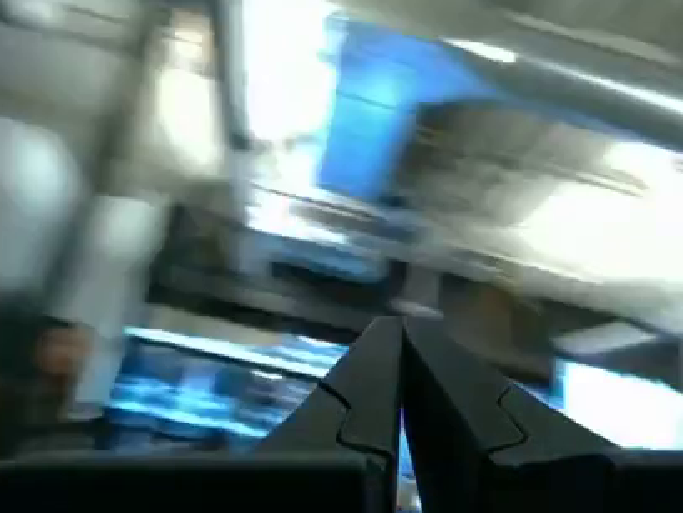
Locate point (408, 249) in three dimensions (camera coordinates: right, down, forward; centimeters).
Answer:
(46.4, -4.7, 373.7)

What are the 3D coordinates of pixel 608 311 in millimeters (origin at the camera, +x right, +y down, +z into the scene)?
(1953, 402, 3883)

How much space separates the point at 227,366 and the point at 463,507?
3.273 metres

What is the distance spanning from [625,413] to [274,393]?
2450mm

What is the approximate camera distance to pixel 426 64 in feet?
6.885

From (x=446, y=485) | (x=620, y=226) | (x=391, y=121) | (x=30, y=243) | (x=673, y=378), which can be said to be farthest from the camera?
(x=673, y=378)

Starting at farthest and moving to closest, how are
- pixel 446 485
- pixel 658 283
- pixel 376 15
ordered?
pixel 658 283, pixel 376 15, pixel 446 485

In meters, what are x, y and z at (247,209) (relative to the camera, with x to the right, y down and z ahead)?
(-0.583, -0.294, 3.423)

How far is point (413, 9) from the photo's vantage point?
6.177 feet

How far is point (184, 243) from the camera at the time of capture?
3.291 meters

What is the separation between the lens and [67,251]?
2313 mm

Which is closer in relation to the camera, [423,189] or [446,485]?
[446,485]

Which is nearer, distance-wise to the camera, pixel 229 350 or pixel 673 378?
pixel 229 350

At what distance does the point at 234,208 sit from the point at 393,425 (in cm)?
340.8

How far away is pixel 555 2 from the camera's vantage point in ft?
5.844

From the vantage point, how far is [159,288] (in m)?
3.247

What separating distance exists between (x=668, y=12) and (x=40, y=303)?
98.79 inches

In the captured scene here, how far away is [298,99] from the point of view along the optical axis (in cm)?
239.9

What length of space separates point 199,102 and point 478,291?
2336 mm

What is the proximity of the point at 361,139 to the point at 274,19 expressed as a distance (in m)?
0.866

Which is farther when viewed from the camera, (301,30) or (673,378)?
(673,378)

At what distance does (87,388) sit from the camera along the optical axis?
2.497 m

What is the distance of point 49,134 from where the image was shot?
7.064 feet
